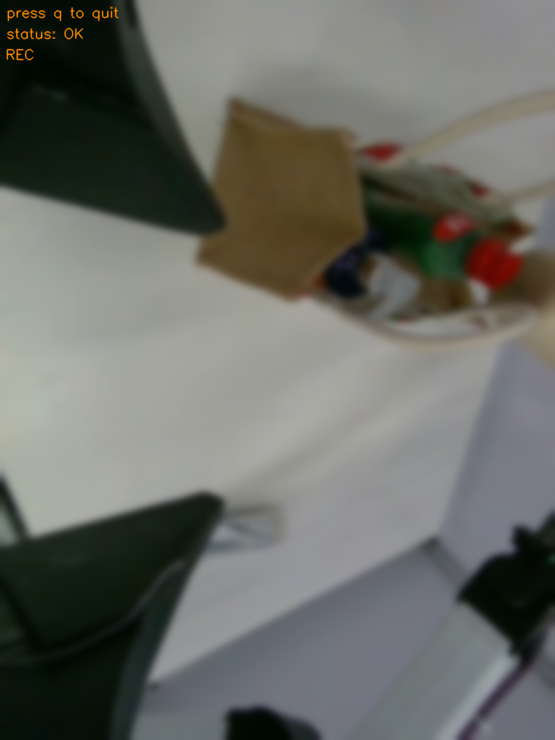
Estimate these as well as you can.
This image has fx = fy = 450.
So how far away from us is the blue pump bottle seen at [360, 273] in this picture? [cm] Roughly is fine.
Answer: 31
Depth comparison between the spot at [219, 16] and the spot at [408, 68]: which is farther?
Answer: spot at [408, 68]
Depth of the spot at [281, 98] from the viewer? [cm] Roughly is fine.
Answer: 37
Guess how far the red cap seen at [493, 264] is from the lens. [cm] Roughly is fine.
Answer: 30
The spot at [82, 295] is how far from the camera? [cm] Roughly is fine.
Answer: 38
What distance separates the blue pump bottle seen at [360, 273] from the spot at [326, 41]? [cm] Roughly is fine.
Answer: 21
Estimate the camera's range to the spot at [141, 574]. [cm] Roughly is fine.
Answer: 9
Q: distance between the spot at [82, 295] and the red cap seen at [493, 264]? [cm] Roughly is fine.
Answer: 32
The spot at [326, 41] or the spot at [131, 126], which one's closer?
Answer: spot at [131, 126]
